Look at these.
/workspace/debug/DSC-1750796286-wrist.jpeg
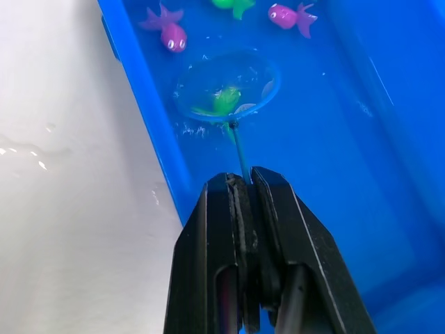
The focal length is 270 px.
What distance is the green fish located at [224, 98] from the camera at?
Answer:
6.8 inches
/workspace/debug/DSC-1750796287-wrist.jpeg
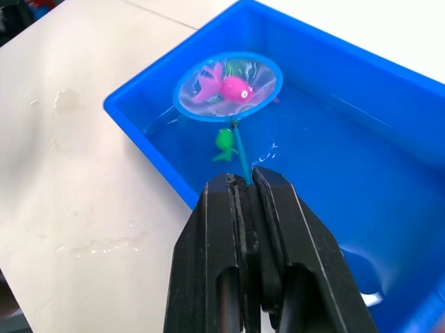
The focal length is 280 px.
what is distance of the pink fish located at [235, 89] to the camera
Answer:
8.0 inches
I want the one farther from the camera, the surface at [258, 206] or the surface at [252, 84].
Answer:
the surface at [252, 84]
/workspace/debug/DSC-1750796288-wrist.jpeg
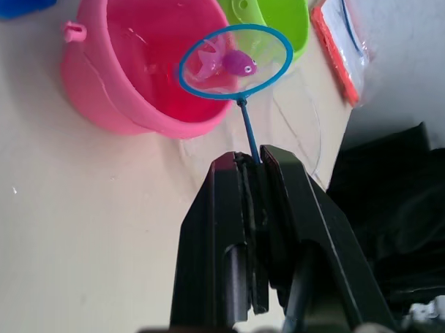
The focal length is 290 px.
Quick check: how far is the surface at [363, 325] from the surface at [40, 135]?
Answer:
9.3 inches
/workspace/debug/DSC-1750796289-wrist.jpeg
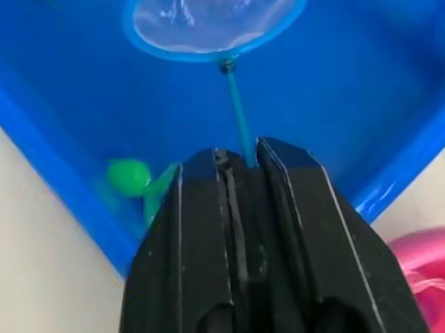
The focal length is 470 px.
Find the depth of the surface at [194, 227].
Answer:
2.5 inches
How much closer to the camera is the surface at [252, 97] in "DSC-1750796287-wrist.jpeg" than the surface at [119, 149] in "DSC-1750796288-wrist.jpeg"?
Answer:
2.1 inches
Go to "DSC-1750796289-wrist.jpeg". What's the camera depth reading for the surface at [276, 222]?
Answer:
2.7 inches
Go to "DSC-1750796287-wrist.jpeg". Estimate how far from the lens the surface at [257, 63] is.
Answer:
7.9 inches
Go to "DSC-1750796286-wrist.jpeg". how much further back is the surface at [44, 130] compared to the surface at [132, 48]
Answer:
2.0 inches
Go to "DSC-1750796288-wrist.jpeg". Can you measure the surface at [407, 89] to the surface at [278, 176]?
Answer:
37.7 inches
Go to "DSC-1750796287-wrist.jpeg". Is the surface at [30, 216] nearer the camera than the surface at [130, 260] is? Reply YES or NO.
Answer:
NO
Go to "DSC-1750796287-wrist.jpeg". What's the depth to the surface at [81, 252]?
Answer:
11.6 inches
